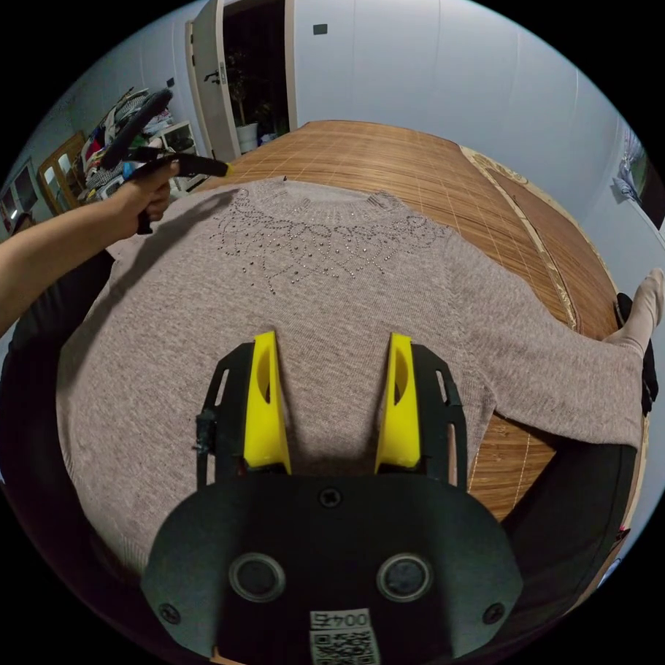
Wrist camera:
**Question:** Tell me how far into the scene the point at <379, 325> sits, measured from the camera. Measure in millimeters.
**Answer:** I'd say 184 mm.

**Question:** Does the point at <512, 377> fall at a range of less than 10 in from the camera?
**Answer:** Yes

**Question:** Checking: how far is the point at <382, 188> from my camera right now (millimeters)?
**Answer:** It's 323 mm away.

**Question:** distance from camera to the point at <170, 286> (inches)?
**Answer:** It's 8.1 in away.

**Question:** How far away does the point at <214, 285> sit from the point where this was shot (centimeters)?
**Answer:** It's 20.6 cm away.

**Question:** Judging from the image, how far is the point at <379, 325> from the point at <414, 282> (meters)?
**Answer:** 0.069 m or so.

